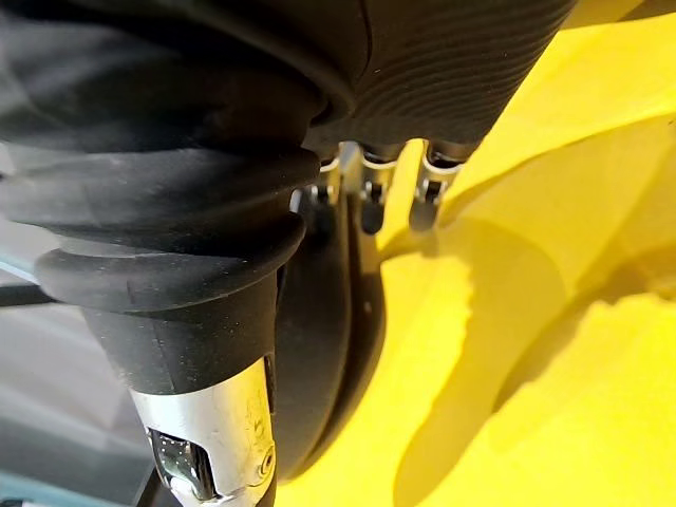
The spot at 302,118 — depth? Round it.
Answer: 0.06 m
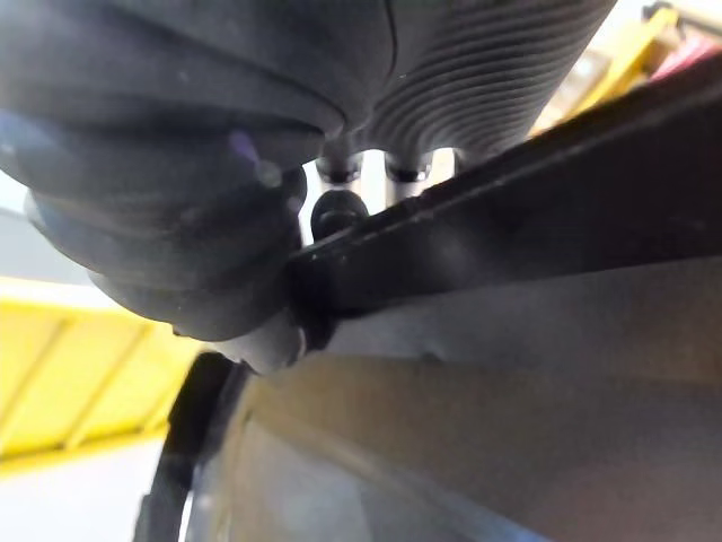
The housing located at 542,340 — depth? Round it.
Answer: 0.06 m
